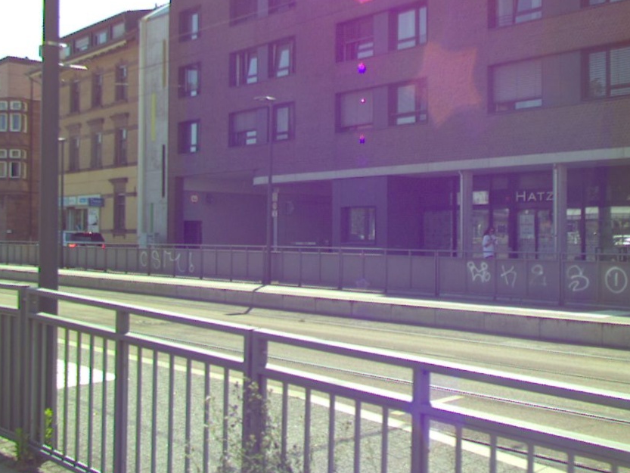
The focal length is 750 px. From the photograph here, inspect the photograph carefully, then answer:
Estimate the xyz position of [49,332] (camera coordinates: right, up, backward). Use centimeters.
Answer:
(-426, -149, -1247)

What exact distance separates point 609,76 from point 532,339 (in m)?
14.5

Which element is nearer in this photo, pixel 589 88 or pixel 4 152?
pixel 589 88

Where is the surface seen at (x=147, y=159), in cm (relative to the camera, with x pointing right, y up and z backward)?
(-945, 429, -4326)

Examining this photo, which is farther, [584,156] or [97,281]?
[584,156]

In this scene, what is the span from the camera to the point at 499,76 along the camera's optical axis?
2565 centimetres

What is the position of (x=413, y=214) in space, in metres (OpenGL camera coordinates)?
(4.01, 0.87, -30.54)

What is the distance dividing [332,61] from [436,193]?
7.06 meters

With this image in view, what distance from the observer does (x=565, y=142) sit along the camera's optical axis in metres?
23.6

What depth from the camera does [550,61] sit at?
24108 mm

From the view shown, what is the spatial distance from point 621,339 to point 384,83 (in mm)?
20441

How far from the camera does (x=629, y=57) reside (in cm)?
2248

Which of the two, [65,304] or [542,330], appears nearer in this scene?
[542,330]

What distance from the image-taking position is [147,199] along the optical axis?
142 feet

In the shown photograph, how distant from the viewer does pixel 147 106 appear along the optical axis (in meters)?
43.2

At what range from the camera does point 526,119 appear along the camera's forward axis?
81.0 ft

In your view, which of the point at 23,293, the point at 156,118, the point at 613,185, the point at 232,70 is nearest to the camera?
the point at 23,293

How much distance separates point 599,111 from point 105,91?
32642 millimetres

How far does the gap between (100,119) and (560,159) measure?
31865 millimetres

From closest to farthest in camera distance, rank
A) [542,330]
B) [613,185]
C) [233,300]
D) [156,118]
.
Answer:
1. [542,330]
2. [233,300]
3. [613,185]
4. [156,118]

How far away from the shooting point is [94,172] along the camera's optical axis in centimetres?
4737

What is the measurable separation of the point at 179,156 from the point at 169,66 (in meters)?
4.84

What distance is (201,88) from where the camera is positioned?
38.8 metres
